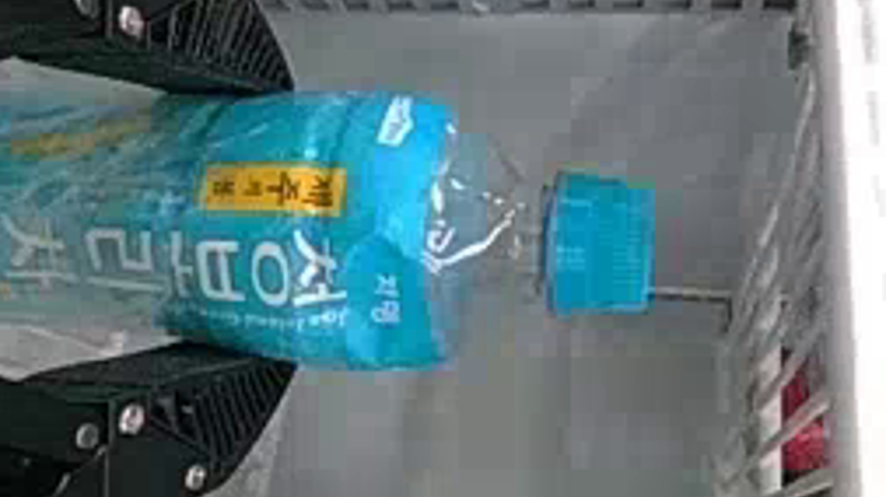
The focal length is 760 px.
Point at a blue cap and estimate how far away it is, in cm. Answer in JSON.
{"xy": [600, 243], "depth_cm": 17.6}
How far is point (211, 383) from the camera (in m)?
0.147
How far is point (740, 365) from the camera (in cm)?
41.2
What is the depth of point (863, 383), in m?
0.122
